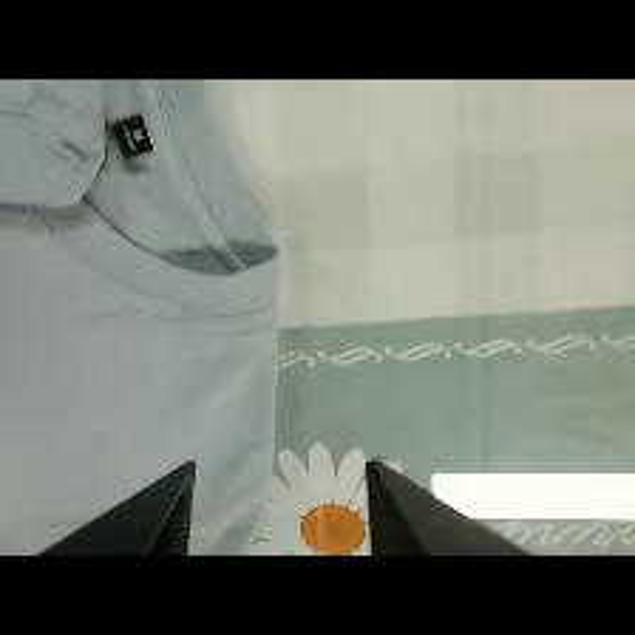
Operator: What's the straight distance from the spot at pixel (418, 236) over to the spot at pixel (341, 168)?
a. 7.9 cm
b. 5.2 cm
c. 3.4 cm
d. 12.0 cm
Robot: b.
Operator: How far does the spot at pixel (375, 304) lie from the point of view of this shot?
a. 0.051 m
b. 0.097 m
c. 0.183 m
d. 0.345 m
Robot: d.
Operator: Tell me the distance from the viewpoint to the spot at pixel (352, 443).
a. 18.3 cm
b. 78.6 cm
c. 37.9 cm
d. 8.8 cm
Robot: c.
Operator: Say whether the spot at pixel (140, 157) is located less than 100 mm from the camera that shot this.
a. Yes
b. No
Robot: b.
